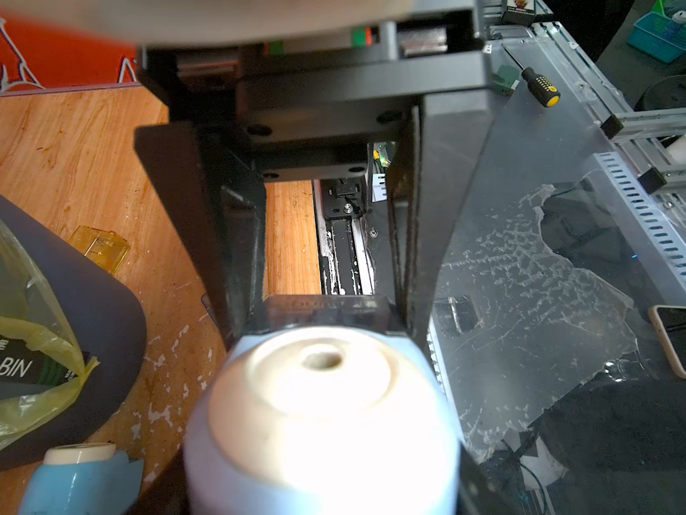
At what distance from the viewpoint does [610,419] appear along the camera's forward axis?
1.086 ft

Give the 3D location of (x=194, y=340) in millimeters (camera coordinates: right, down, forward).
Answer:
(-178, 92, 335)

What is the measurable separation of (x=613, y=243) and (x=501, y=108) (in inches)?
10.70

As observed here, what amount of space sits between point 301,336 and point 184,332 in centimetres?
32.5

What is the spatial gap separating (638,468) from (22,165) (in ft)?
2.92

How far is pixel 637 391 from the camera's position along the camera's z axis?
34.5 centimetres

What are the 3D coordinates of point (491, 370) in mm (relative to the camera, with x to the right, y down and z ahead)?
(166, 119, 344)

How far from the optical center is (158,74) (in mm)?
73

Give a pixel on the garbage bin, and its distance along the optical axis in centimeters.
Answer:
(97, 313), 22.7 centimeters

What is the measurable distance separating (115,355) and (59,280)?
0.388ft

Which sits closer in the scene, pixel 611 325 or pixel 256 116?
pixel 256 116

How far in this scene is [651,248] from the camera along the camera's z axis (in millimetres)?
427

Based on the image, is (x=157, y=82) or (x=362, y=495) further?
(x=157, y=82)

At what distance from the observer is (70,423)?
0.25 meters

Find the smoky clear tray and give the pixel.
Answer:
[324,307]

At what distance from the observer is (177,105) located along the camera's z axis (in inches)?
3.09

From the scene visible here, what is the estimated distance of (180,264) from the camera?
1.228ft

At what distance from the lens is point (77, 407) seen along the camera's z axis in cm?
24.5
